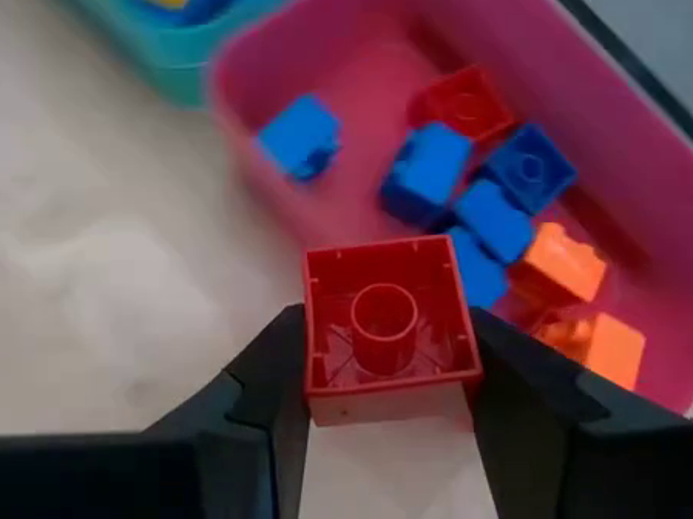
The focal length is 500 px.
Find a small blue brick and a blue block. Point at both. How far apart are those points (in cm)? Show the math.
Small blue brick: pixel (502, 227), depth ~ 19.7 cm
Blue block: pixel (298, 138), depth ~ 18.7 cm
Offset in the image plane ~ 8.6 cm
Depth offset = 19.7 - 18.7 = 1.0 cm
Straight-line distance = sqrt(offset in the image plane**2 + depth offset**2) = sqrt(8.6**2 + 1.0**2) = 8.7 cm
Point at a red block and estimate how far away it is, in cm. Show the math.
Pixel: (395, 366)
Opposite edges: (376, 244), (398, 417)
Size in pixels = sqrt((398 - 376)**2 + (417 - 244)**2) = 174 px
True size ~ 3.2 cm
Distance from the camera = focal length * true size / size in pixels = 500 * 3.2 / 174 = 9.2 cm
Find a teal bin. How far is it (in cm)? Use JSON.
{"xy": [172, 50], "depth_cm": 17.7}
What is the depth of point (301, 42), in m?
0.180
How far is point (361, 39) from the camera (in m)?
0.222
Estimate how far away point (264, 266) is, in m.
0.206
